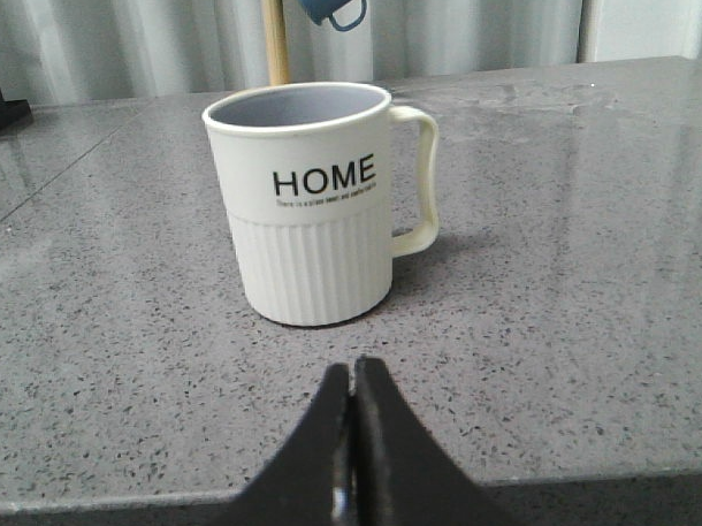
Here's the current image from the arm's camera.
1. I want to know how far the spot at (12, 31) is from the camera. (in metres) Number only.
0.720
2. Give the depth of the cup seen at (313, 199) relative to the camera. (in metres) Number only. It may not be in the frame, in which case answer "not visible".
0.234
